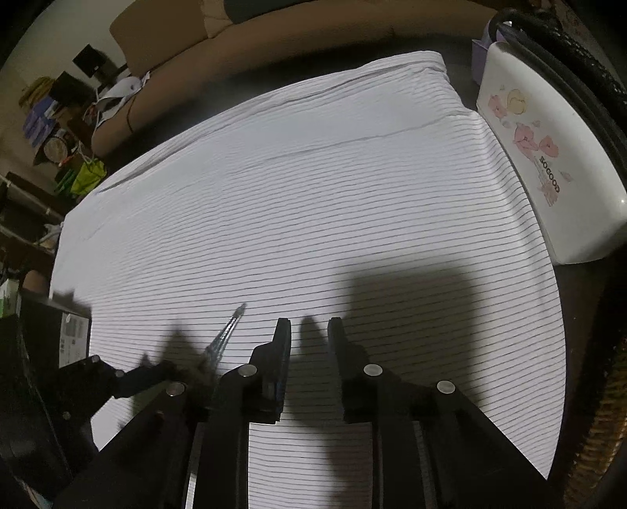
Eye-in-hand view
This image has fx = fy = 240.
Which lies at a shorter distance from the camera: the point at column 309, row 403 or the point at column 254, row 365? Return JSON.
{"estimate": "point at column 254, row 365"}
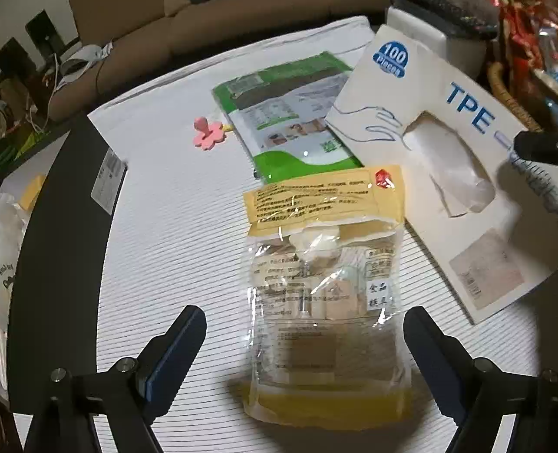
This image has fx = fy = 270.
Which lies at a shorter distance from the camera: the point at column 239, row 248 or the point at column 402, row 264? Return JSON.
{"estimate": "point at column 402, row 264"}
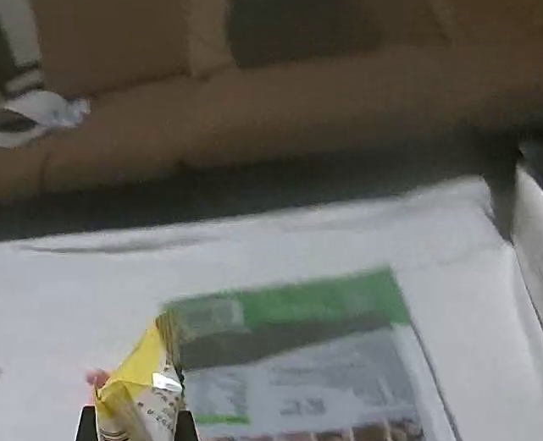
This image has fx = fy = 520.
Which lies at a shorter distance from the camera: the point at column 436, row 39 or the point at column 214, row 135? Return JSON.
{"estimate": "point at column 214, row 135"}
